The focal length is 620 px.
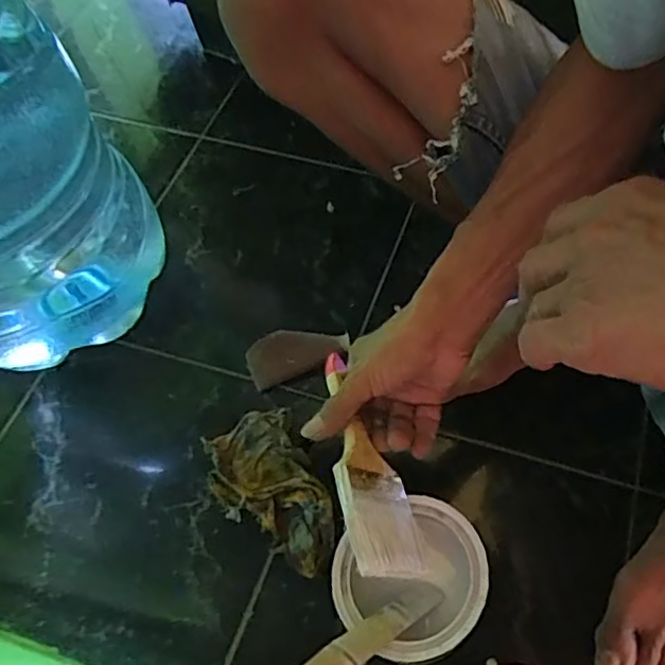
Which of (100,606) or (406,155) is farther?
(100,606)

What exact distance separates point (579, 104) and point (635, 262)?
212 millimetres

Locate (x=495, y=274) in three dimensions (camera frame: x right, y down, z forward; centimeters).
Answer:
(10.9, -3.9, 39.7)

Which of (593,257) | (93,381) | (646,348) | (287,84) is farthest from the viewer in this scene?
(93,381)

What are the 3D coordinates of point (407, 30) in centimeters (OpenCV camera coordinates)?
(4.7, -18.5, 37.5)

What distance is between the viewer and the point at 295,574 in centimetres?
53.8

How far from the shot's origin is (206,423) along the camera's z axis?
63.4 centimetres

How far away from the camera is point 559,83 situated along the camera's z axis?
1.214 feet

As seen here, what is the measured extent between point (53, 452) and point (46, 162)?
0.28 m

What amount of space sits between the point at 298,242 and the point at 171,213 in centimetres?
15.8

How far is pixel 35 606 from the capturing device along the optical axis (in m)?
0.57

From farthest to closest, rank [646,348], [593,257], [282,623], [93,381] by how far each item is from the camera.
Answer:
[93,381]
[282,623]
[593,257]
[646,348]

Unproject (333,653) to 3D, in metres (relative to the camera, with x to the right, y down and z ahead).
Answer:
(0.002, 0.188, 0.364)

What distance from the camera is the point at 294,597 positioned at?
1.741 feet

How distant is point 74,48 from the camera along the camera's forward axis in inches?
37.30

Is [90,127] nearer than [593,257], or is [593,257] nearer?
[593,257]

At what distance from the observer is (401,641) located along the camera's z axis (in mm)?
399

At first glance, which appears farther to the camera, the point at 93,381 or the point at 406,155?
the point at 93,381

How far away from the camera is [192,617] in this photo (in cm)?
54.6

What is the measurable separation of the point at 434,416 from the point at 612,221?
268 millimetres

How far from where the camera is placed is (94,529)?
0.59 meters

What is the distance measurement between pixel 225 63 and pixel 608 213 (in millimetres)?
848

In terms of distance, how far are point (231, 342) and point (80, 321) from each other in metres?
0.14
